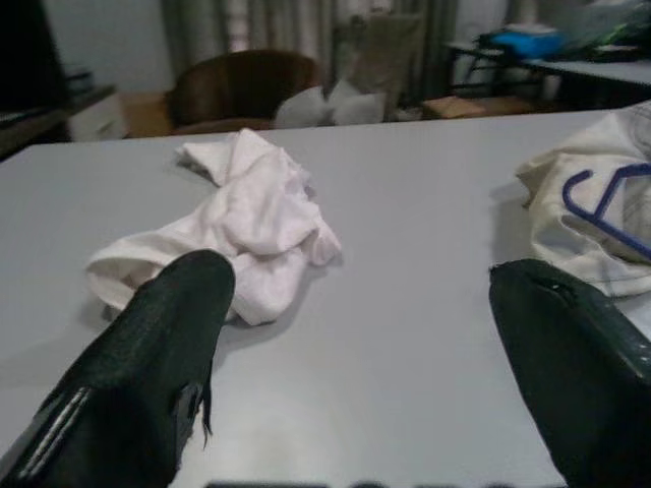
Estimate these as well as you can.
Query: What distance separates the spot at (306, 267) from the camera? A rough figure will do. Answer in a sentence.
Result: It's 358mm away.
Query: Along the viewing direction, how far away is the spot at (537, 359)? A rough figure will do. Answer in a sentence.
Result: It's 81mm away.
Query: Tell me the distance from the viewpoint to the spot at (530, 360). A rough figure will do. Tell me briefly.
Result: Roughly 83mm from the viewpoint.
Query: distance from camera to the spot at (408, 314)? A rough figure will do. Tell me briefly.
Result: Looks like 302mm.
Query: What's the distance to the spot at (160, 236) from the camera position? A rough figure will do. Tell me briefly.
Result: Looks like 278mm.
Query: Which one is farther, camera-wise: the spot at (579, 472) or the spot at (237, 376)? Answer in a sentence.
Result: My answer is the spot at (237, 376).
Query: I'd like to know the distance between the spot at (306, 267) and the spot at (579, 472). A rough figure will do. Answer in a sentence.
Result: They're about 294mm apart.
